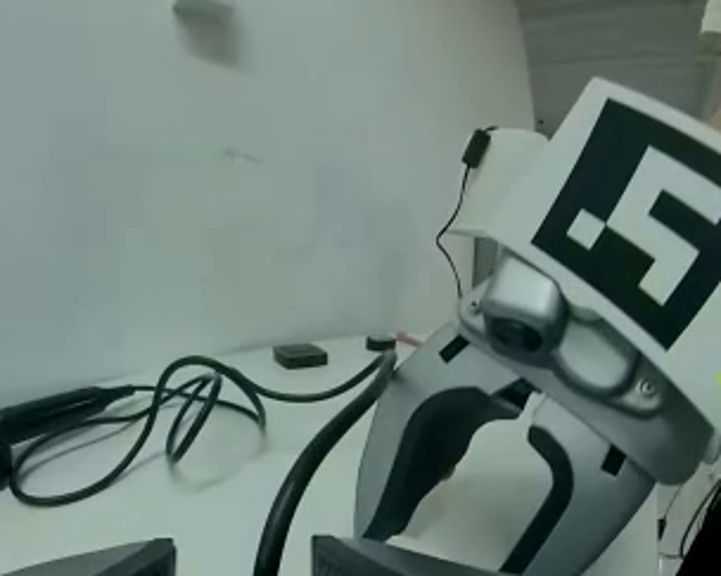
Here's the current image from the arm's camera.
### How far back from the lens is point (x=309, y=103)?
Close to 0.643 m.

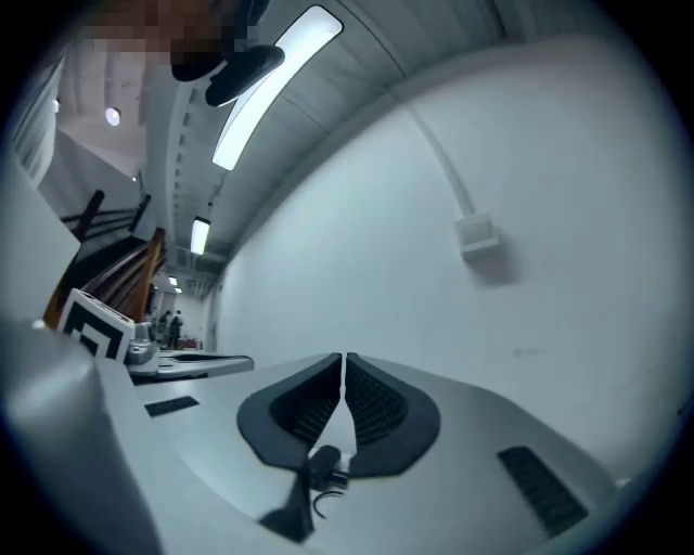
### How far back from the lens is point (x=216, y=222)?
Close to 1.986 m.

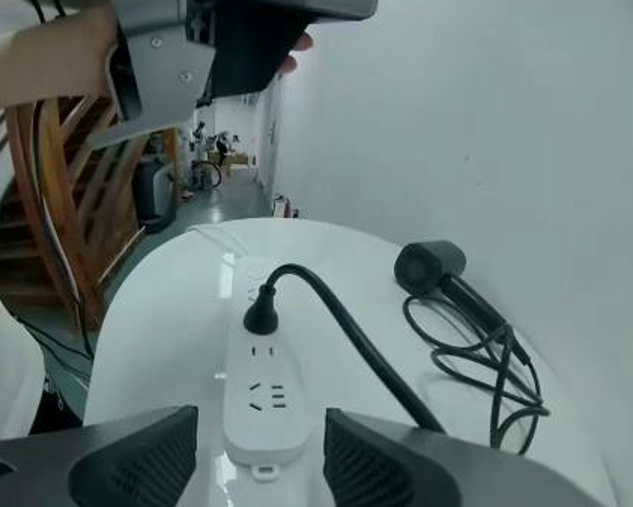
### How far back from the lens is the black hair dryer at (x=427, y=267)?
Close to 0.305 m.

